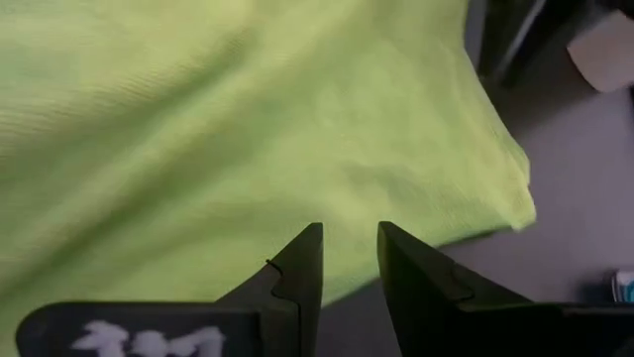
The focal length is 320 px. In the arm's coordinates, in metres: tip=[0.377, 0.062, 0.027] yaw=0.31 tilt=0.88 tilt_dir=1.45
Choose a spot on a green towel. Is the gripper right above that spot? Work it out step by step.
Green towel: at (219, 122)
Where the gripper would land: (301, 254)
Gap right in the image ≈ -0.043 m
Gap up in the image ≈ 0.053 m
Image right, in the arm's axes = (cos(yaw), sin(yaw)) = (cos(0.31), sin(0.31)) = (0.952, 0.305)
Image up, in the arm's axes = (-sin(yaw), cos(yaw)) = (-0.305, 0.952)
Move = gap right × image right + gap up × image up = -0.043 × (0.952, 0.305) + 0.053 × (-0.305, 0.952) = (-0.057, 0.037) m
Target = tip + move = (0.377, 0.062) + (-0.057, 0.037) = (0.320, 0.099) m
Distance to move = √((-0.057)² + 0.037²) = 0.068 m
Lined up (within 0.02 m)? 0.068 ≥ 0.02, so no
